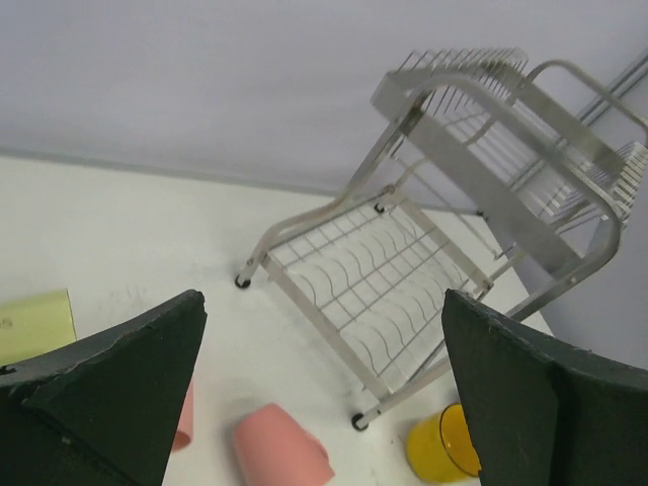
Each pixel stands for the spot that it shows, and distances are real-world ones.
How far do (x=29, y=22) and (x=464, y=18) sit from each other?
59.1cm

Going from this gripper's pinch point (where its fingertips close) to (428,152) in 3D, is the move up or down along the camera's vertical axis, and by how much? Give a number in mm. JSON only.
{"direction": "up", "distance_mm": 104}

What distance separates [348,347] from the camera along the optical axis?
533 mm

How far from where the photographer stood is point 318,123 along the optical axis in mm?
698

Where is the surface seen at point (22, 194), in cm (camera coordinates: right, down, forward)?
(-41.6, -7.2, 54.1)

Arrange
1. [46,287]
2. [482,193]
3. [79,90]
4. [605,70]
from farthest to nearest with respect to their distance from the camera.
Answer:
[605,70] > [79,90] > [46,287] > [482,193]

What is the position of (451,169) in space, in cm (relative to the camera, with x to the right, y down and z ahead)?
(11.2, -6.9, 35.1)

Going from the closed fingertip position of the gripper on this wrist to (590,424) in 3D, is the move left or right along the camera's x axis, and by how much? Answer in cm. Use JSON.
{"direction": "right", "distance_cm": 4.4}

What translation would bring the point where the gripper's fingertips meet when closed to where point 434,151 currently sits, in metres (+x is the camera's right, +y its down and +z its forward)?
(0.099, -0.104, 0.207)

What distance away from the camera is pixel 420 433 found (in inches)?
20.78

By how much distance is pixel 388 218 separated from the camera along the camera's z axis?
807mm

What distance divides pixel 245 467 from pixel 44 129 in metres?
0.54

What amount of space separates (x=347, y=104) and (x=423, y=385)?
1.544 feet

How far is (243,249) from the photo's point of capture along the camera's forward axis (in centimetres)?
64.2

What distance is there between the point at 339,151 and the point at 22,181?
51.0cm

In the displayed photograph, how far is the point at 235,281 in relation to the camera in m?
0.60

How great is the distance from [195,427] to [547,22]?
80.9 cm

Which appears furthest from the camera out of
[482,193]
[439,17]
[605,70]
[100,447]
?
[605,70]

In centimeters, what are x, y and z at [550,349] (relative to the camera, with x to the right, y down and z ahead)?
(5.0, 2.3, 8.7)

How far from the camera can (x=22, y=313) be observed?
38.0 cm

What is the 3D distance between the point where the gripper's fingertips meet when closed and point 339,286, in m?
0.52

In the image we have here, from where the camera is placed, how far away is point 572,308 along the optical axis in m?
0.86

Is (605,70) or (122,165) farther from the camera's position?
(605,70)

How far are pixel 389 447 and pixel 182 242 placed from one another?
419 millimetres

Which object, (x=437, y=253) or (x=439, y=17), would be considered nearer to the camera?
(x=439, y=17)

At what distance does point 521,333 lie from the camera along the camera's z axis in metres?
0.10

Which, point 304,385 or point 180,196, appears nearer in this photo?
point 304,385
